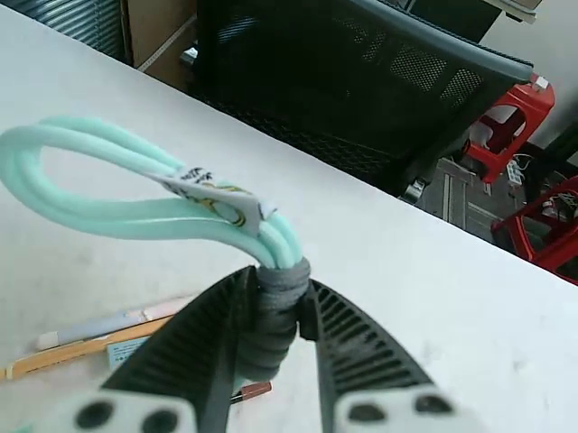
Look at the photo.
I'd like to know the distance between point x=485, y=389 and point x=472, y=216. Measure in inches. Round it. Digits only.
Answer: 60
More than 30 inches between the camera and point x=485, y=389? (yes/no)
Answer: No.
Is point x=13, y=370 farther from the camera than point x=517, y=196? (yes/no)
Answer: No.
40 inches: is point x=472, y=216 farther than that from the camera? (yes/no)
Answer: Yes.
